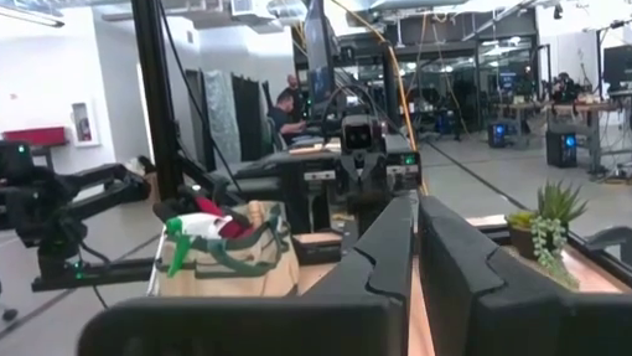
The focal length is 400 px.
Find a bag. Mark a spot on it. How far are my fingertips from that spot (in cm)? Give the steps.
Where the fingertips would meet: at (416, 213), depth ≈ 10.9 cm
Bag: at (247, 266), depth ≈ 52.6 cm
Ahead = object depth - fingertip depth = 52.6 - 10.9 = 41.7 cm
Right of the fingertips ≈ -18.1 cm
Down from the fingertips ≈ 14.1 cm
Distance = sqrt(ahead^2 + right^2 + down^2) = sqrt(41.7^2 + (-18.1)^2 + 14.1^2) = 47.6 cm
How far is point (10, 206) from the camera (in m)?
0.660
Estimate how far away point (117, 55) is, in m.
5.505
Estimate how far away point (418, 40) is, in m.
6.450
